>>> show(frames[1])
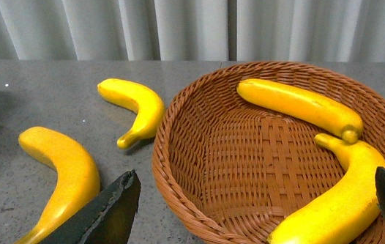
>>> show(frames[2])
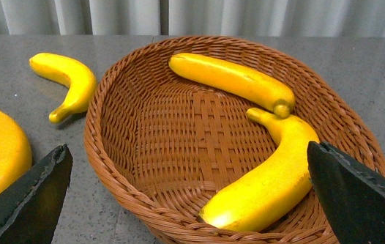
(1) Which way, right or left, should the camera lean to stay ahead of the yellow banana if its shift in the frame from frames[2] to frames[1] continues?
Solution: right
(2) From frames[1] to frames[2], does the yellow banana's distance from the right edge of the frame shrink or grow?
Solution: grow
